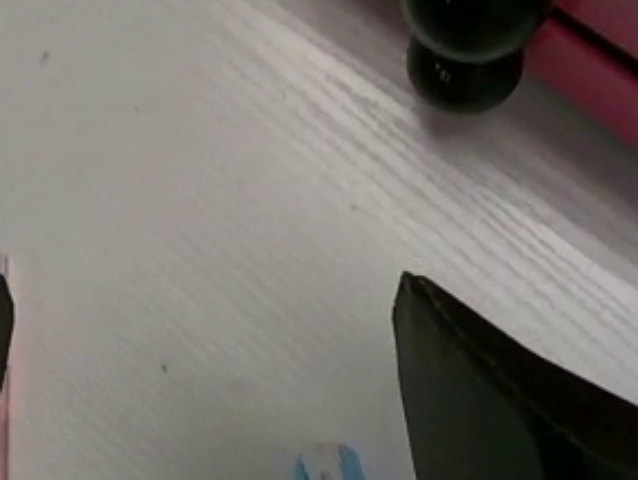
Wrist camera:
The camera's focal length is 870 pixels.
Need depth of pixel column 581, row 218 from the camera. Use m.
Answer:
It's roughly 0.26 metres from the lens.
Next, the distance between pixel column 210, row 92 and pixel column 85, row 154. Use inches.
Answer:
Roughly 2 inches in a straight line.
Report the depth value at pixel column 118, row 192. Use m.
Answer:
Approximately 0.28 metres.
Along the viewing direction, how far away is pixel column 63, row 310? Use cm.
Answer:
Looks like 28 centimetres.
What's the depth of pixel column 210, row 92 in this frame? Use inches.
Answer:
It's 11 inches away.
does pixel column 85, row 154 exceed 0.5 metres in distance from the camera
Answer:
No
